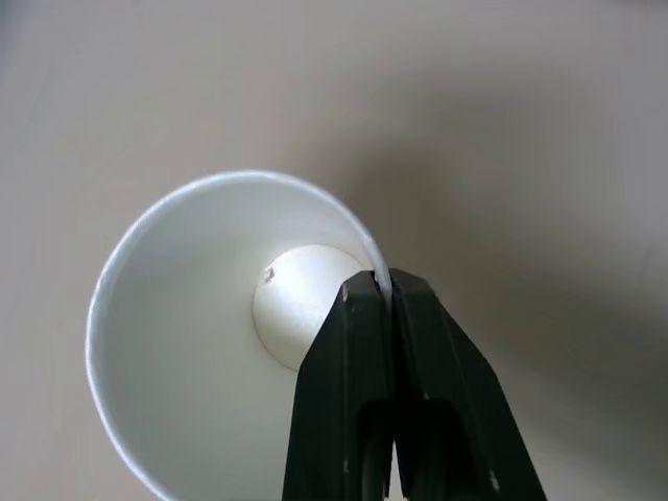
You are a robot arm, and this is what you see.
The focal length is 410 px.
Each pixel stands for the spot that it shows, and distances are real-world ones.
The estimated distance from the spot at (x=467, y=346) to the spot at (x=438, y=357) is 0.6 cm.
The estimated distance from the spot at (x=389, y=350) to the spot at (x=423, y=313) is 0.9 cm.
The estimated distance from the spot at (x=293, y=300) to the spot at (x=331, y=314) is 7.7 cm.
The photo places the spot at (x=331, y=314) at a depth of 7.4 cm.
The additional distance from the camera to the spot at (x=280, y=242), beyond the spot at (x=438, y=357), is 7.2 cm.
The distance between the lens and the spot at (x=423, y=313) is 7.2 cm.
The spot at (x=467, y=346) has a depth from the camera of 6.7 cm.
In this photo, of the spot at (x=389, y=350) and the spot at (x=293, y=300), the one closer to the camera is the spot at (x=389, y=350).
